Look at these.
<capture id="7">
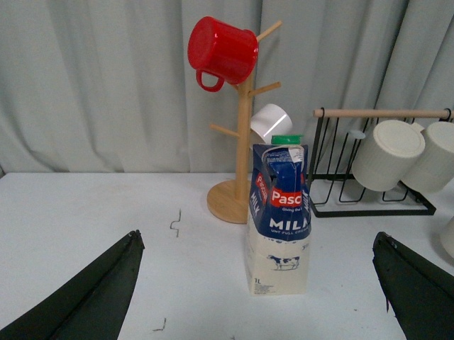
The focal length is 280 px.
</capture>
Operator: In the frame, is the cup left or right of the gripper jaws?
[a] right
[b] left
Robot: [a] right
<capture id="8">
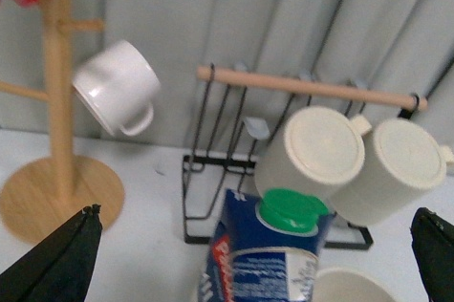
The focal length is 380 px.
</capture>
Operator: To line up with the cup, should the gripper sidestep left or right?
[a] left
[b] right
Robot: [a] left
